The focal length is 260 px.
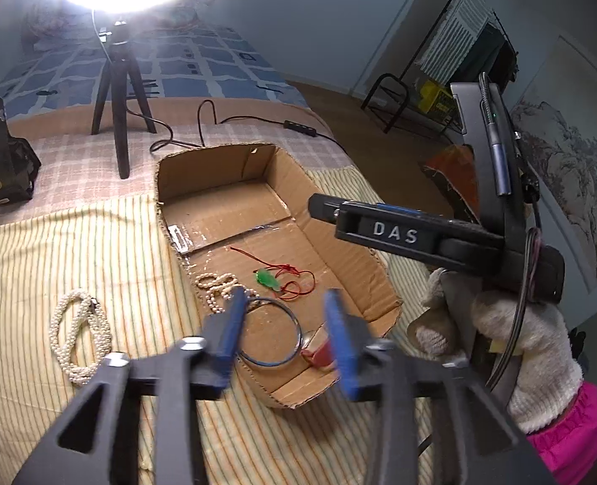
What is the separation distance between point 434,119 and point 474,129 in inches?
90.76

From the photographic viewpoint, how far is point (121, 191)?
264 mm

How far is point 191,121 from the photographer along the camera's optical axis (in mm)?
388

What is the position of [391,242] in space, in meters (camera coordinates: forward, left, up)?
(0.119, -0.045, 0.000)

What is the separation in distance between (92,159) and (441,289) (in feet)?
1.377

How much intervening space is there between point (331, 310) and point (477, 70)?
2419 millimetres

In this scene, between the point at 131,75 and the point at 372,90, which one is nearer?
the point at 131,75

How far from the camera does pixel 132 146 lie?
1.016ft

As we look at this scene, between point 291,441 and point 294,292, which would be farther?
point 294,292

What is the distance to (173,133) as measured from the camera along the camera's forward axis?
35.5cm

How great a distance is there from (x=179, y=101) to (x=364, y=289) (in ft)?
1.520

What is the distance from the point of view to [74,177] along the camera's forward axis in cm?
23.8

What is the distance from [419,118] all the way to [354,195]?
2.438m

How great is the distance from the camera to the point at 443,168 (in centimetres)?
144.2

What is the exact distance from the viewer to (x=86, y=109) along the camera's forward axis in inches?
11.90

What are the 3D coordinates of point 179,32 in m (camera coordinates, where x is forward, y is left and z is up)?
(0.693, 0.464, 0.833)

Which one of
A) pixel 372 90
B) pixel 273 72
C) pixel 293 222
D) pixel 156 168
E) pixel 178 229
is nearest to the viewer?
pixel 156 168

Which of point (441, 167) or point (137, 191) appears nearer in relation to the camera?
point (137, 191)

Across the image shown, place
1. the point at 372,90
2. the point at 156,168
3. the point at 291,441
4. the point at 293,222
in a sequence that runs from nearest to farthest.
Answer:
the point at 291,441
the point at 156,168
the point at 293,222
the point at 372,90

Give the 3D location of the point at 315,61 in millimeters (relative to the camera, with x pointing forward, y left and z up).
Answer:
(1560, -143, 1315)

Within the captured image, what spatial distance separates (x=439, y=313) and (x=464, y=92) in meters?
0.129

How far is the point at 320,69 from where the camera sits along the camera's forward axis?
1637mm

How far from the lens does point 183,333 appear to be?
211 mm
